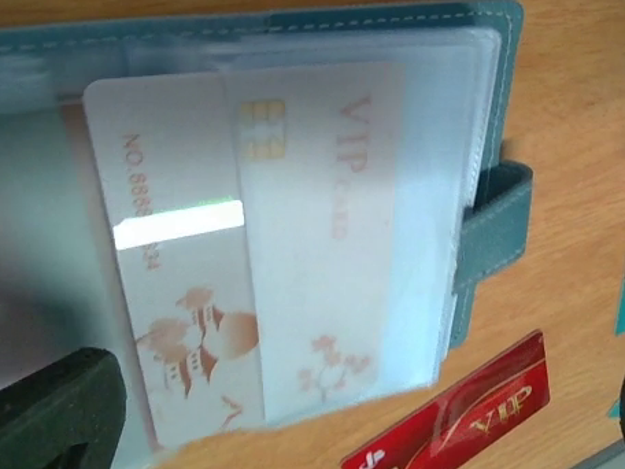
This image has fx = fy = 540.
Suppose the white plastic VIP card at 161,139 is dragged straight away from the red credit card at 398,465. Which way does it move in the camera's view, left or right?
Left.
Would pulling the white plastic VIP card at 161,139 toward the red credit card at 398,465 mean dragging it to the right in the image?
Yes.
